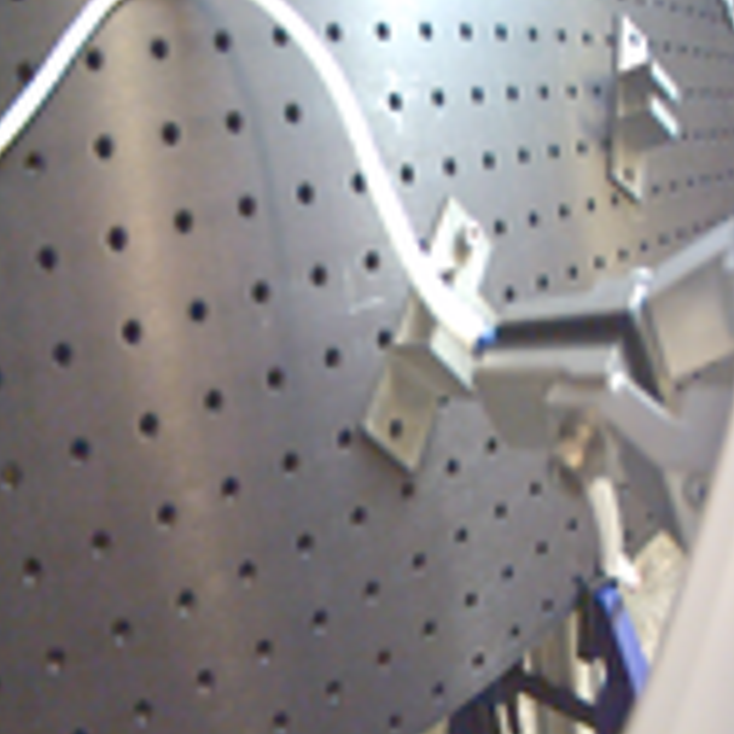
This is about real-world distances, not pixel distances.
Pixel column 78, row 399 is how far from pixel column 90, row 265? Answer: The distance is about 3.4 cm.
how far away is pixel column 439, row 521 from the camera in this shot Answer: It's 26.3 cm away.
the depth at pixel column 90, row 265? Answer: Depth: 18.9 cm.
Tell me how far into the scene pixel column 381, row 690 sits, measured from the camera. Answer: About 24.7 cm.
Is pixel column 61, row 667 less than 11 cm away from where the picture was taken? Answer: no
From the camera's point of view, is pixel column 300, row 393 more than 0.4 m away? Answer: no
